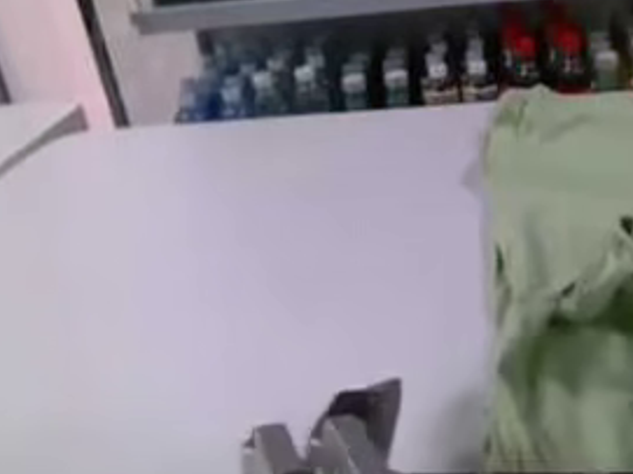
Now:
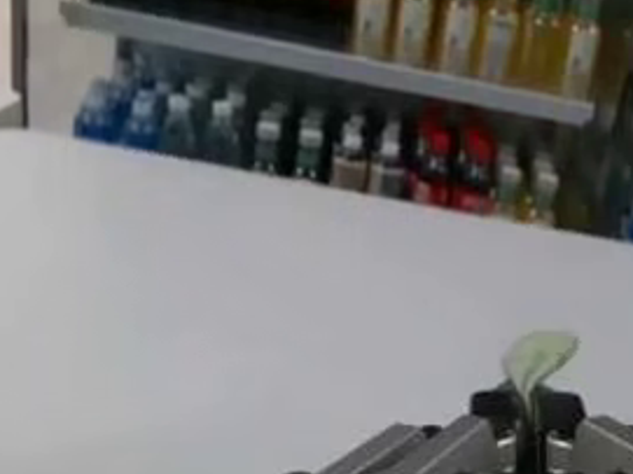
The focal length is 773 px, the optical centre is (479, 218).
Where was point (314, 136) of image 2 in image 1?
[399, 76]
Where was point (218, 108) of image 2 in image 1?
[300, 74]
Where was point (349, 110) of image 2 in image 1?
[428, 41]
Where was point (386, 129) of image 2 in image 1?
[469, 49]
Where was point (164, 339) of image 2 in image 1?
[224, 306]
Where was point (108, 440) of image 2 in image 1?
[170, 422]
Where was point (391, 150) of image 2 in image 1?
[478, 69]
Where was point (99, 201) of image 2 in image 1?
[154, 184]
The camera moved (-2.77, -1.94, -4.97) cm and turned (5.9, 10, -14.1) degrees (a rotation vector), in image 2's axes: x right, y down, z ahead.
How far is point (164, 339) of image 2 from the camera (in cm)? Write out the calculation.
In image 1: (224, 306)
Lens distortion: small
Corrected for the turn = (224, 306) rotated by (-5.9, -10, 14.1) degrees = (34, 309)
Shift in x = 34 - 164 = -130 px
Pixels from centre = 34 - 479 = -445 px
Depth = (focal length * move right - pixels from centre * move ahead) / shift = (773 * (-2.77) - (-445) * (-4.97)) / (-130) = (-2141.21 - 2211.65) / (-130) = -4352.86 / (-130) = 33.5 cm
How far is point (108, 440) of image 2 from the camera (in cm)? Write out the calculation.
In image 1: (170, 422)
Lens distortion: small
Corrected for the turn = (170, 422) rotated by (-5.9, -10, 14.1) degrees = (-70, 423)
Shift in x = -70 - 108 = -178 px
Pixels from centre = -70 - 479 = -549 px
Depth = (focal length * move right - pixels from centre * move ahead) / shift = (773 * (-2.77) - (-549) * (-4.97)) / (-178) = (-2141.21 - 2728.53) / (-178) = -4869.74 / (-178) = 27.4 cm
